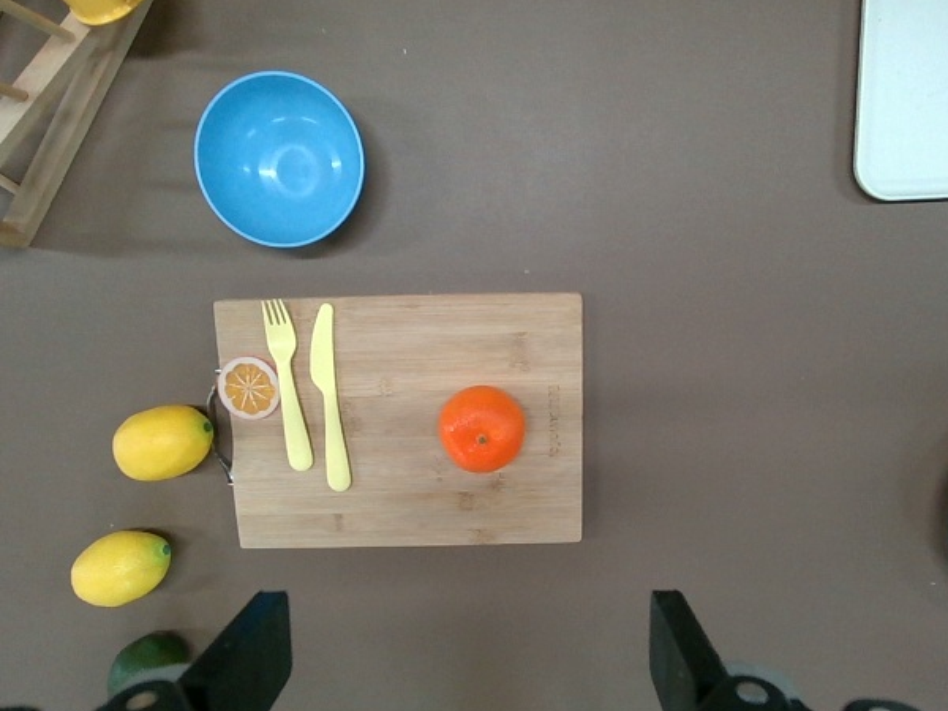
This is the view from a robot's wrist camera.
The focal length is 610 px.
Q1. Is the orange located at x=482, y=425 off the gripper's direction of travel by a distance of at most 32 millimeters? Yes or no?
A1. yes

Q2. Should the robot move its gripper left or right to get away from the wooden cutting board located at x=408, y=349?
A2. right

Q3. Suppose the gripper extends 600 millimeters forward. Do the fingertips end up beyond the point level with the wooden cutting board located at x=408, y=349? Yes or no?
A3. yes

